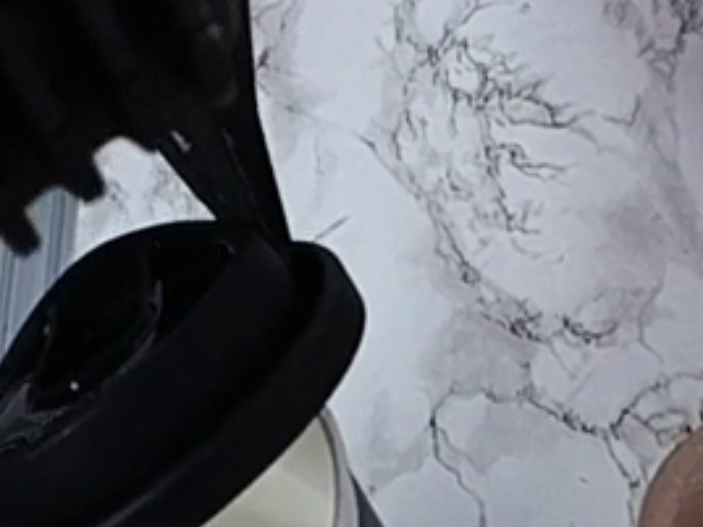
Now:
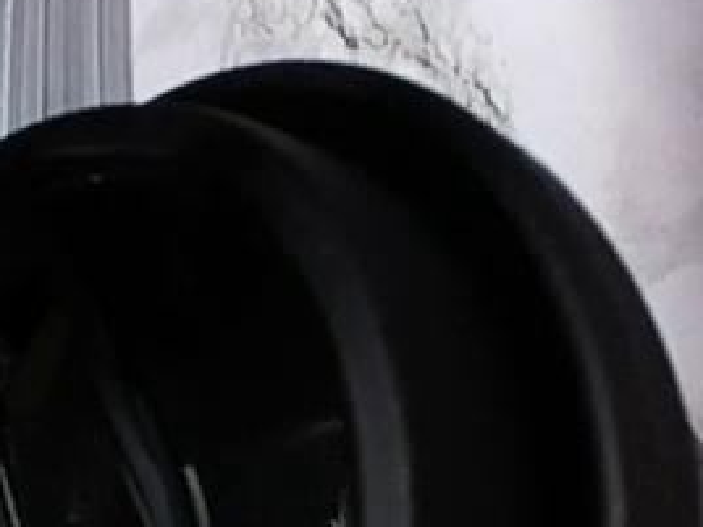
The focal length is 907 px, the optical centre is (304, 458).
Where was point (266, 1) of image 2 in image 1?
hidden
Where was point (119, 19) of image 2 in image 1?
hidden
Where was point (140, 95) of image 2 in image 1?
hidden
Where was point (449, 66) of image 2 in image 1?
hidden
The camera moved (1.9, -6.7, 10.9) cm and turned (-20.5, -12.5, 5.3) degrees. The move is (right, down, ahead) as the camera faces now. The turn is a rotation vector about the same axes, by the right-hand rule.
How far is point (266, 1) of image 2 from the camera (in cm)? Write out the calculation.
Match in image 1: hidden, so can't triangulate
Depth by eye ≈ 22.6 cm
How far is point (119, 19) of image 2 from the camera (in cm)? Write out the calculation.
Match in image 1: hidden, so can't triangulate
Depth by eye ≈ 26.4 cm
